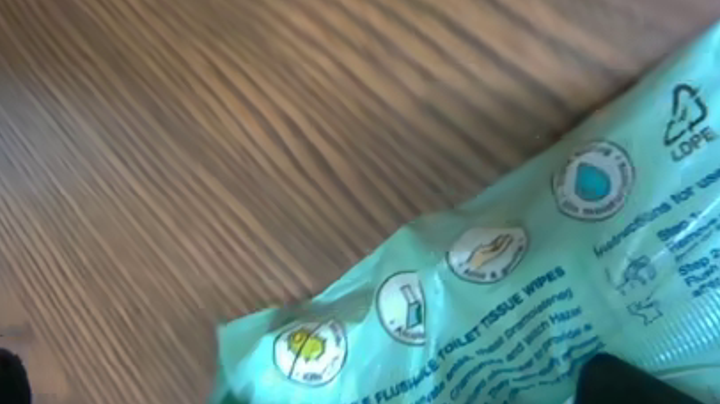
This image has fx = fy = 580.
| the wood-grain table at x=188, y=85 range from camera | 6.3 inches |
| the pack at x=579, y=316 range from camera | 4.2 inches |
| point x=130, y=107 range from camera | 6.7 inches |
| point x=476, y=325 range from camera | 4.5 inches |
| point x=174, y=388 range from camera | 6.2 inches |
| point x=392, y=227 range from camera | 5.3 inches |
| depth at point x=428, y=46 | 5.3 inches |
